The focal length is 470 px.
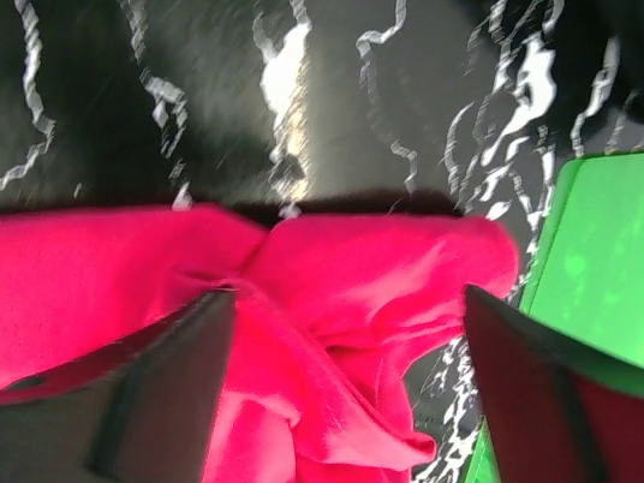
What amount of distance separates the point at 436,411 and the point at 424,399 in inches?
0.85

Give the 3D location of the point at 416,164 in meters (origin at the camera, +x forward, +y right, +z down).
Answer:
(0.197, 0.040, -0.033)

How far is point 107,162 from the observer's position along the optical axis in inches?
5.55

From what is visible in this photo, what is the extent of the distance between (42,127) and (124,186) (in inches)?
1.03

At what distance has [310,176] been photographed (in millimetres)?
175

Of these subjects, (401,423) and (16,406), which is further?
(401,423)

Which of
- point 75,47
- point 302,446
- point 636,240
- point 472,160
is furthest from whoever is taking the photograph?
point 636,240

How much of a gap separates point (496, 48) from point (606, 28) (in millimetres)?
73

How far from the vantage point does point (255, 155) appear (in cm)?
16.2

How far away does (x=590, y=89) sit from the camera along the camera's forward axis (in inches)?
9.05

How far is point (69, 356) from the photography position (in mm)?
144

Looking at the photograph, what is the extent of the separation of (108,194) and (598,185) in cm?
26.2

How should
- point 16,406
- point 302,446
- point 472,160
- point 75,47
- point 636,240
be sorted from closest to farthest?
point 16,406
point 75,47
point 302,446
point 472,160
point 636,240

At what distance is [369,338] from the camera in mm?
186

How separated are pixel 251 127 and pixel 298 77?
0.02 metres

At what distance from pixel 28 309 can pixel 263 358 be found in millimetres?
71

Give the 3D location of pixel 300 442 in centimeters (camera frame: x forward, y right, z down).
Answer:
(18.0, -0.8, 7.6)

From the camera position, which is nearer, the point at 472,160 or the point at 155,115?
the point at 155,115

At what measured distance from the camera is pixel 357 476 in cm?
20.1

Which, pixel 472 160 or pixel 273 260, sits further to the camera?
pixel 472 160

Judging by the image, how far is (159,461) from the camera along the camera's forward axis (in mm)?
95

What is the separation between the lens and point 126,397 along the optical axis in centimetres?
8.2

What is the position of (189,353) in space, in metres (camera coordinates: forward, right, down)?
(0.111, -0.031, 0.026)
